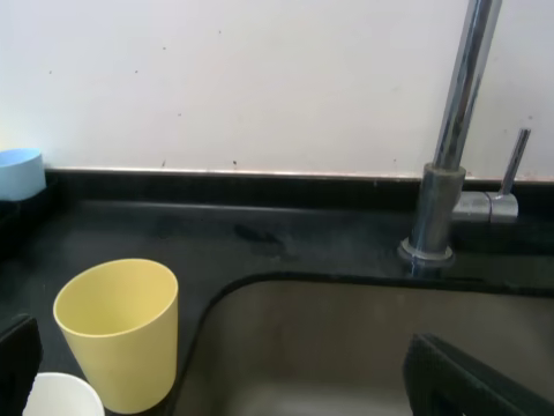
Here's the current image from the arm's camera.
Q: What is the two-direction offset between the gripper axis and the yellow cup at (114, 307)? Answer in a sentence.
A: The in-plane displacement from the gripper axis to the yellow cup at (114, 307) amounts to 81 millimeters to the left and 116 millimeters down.
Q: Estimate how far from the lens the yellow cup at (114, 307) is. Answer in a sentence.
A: The scene depth at the yellow cup at (114, 307) is 276 millimeters.
